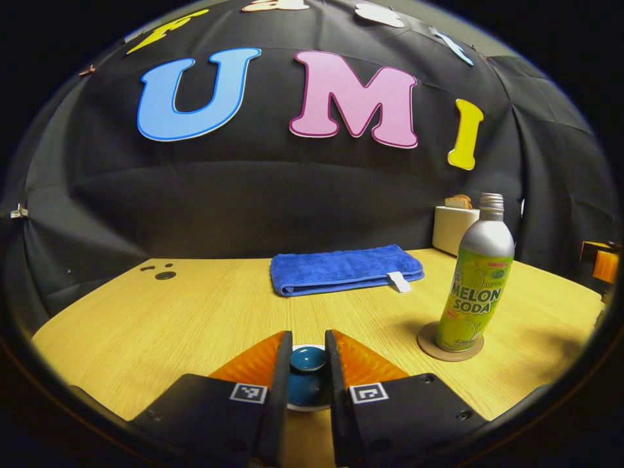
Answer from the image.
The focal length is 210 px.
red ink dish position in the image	Red ink dish not found
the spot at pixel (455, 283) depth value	16.7 centimetres
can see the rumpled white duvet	Nope
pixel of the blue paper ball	Not in the image
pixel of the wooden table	(153, 325)
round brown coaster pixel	(432, 344)
